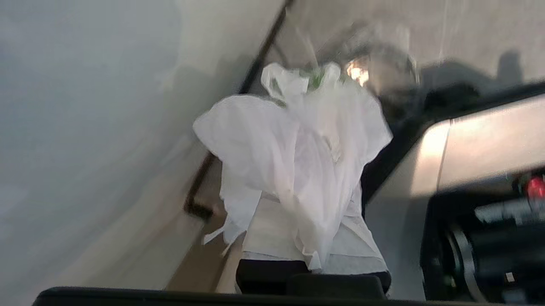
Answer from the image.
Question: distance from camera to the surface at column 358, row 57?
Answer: 51.7 centimeters.

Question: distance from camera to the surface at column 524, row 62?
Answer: 56.3 centimeters.

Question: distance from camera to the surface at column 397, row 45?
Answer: 54.1 centimeters.

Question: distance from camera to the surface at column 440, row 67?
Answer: 57.9 centimeters.

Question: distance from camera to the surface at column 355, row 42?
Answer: 51.8 centimeters.

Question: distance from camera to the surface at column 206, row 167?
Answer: 66.9 centimeters.

